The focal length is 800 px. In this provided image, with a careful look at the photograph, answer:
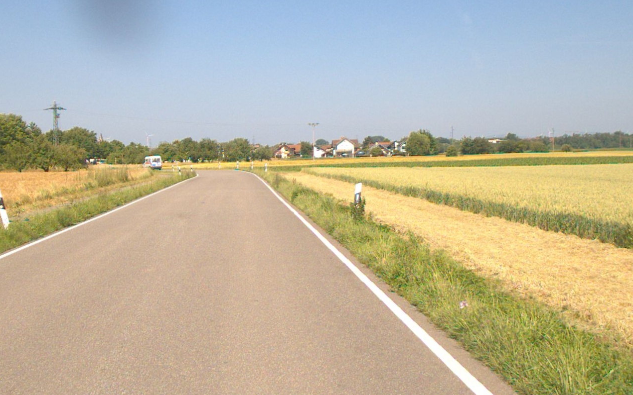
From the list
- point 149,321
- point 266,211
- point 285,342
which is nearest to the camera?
point 285,342

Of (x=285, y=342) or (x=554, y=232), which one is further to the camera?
(x=554, y=232)

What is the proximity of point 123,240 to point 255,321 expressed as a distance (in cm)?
825

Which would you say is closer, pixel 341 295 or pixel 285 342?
pixel 285 342

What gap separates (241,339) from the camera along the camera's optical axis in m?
6.84

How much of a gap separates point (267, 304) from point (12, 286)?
353 cm

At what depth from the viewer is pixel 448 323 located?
24.6 feet

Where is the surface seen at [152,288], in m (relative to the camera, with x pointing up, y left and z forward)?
(-1.02, 1.91, 9.35)

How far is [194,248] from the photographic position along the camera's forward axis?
13.5 metres

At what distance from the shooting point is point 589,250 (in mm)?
17268

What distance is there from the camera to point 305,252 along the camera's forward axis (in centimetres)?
1307

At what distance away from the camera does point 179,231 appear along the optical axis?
655 inches

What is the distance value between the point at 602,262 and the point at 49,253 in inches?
397

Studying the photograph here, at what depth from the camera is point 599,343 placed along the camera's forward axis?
21.6ft

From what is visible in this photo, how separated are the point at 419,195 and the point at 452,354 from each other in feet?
104

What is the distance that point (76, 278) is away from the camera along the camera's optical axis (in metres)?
10.4

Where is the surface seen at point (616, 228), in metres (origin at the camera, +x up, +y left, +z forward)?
(-0.63, -6.68, 18.52)

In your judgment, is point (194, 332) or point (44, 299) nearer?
point (194, 332)

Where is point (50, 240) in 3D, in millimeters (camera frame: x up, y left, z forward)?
(-840, 5390, 16041)

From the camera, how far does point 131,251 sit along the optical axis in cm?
1334

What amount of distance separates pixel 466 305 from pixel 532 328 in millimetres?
1057

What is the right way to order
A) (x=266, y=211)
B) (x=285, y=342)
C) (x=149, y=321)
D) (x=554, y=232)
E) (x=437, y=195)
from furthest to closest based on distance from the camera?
(x=437, y=195) > (x=266, y=211) > (x=554, y=232) > (x=149, y=321) > (x=285, y=342)

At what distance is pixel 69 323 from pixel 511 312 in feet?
13.1
